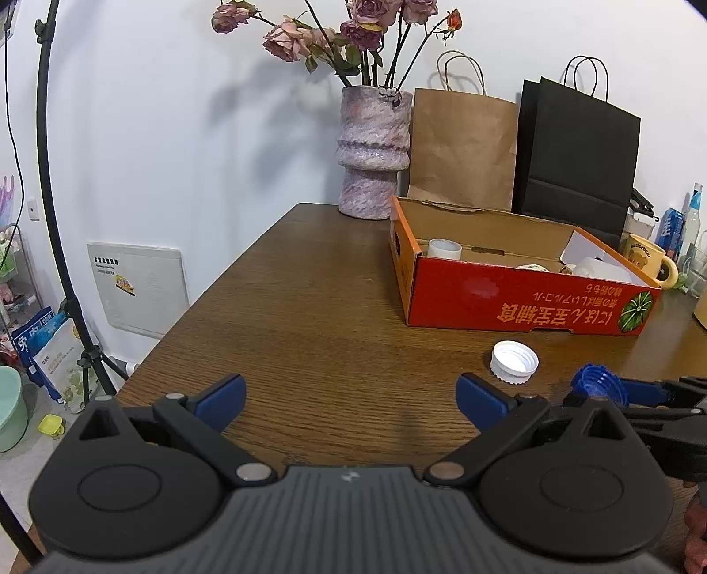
I'm trying to tell which is farther from the camera, the point at [173, 237] or the point at [458, 355].
1) the point at [458, 355]
2) the point at [173, 237]
Answer: 2
I'm trying to tell which is farther from the camera, the point at [326, 137] or the point at [143, 419].
1) the point at [143, 419]
2) the point at [326, 137]
Answer: 2
I'm trying to tell which is farther from the camera, the point at [520, 411] or the point at [444, 174].
1) the point at [520, 411]
2) the point at [444, 174]
Answer: 2
Depth reading at the point at [154, 60]?
1) 812 mm
2) 243 mm
3) 363 mm
4) 543 mm
Answer: 4
